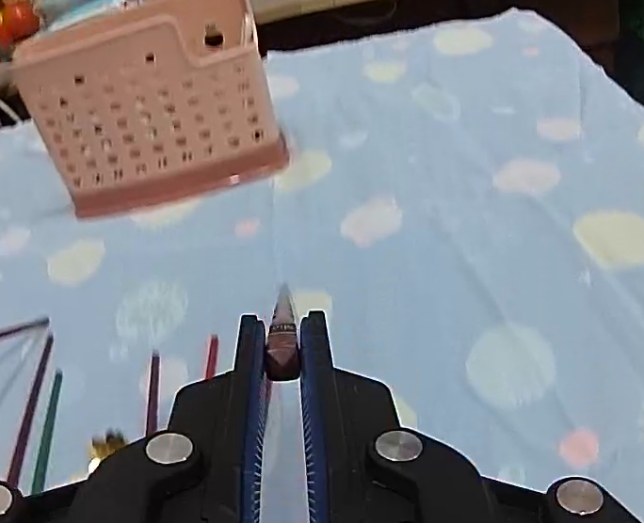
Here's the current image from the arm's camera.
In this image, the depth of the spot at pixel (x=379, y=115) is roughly 19 in.
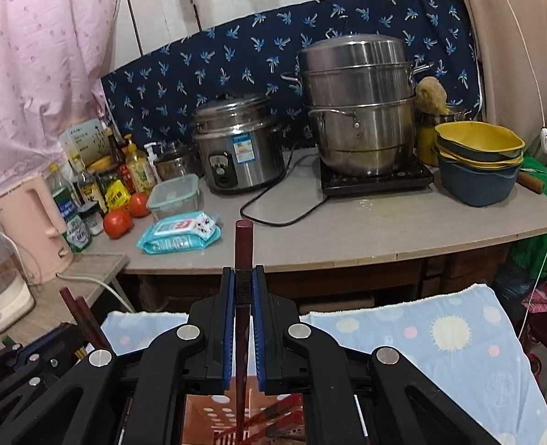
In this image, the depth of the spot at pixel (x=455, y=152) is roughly 20 in.
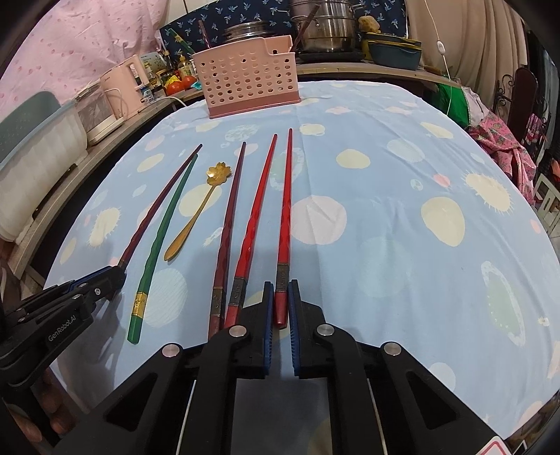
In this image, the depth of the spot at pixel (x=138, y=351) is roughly 4 in.
